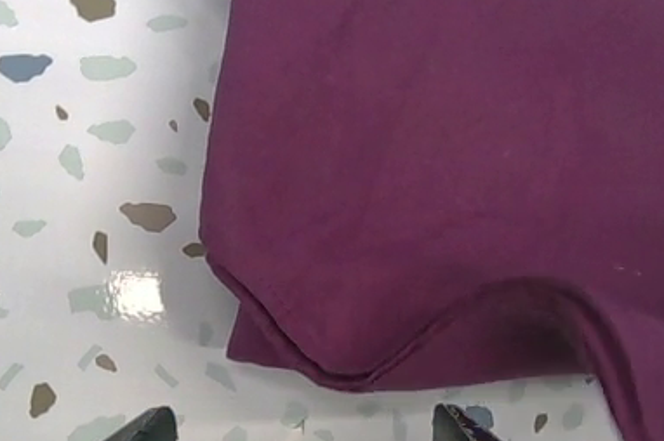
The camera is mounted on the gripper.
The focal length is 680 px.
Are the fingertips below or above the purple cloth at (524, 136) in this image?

Below

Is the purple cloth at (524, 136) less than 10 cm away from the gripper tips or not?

Nope

